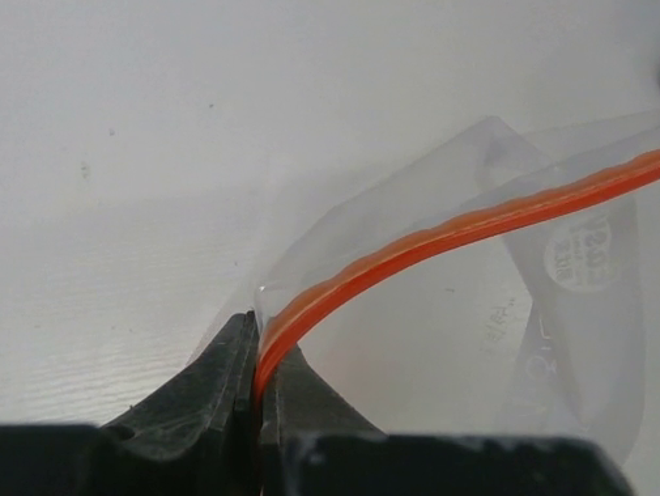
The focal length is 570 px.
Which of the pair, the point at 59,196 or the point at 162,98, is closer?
the point at 59,196

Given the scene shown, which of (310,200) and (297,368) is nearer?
(297,368)

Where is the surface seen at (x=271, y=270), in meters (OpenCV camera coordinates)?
(-0.041, 0.015, 0.390)

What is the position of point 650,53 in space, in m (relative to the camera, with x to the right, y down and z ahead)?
(0.274, -0.167, 0.513)

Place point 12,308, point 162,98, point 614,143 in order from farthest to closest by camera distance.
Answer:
point 614,143 > point 162,98 > point 12,308

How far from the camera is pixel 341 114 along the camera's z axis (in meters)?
0.443

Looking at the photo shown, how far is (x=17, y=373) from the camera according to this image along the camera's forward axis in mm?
340

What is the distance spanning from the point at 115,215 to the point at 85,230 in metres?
0.023

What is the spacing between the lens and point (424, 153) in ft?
1.454

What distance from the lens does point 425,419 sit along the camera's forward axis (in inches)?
14.78

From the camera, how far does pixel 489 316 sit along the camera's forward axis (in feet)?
1.335

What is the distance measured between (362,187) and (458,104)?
0.111m

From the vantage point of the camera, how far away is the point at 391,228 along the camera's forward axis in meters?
0.416

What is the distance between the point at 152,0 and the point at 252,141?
0.494ft

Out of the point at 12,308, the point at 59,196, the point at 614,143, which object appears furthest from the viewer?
the point at 614,143

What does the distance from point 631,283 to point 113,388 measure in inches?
14.78

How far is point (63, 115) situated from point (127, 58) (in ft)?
0.222

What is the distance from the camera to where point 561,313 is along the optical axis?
418mm

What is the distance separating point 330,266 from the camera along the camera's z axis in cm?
39.6

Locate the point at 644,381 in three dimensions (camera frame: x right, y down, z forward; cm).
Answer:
(21.9, 9.4, 41.2)

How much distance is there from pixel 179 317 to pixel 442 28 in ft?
1.056

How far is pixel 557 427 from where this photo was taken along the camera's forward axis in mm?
391

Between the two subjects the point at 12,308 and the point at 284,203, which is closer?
the point at 12,308
